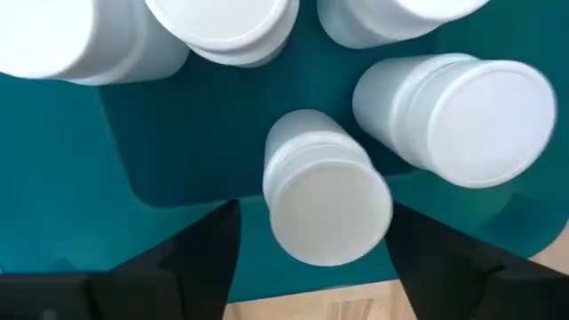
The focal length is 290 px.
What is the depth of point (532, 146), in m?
0.081
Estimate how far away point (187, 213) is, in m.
0.159
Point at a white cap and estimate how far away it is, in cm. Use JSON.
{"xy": [483, 114], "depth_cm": 7.8}
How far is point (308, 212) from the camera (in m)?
0.084
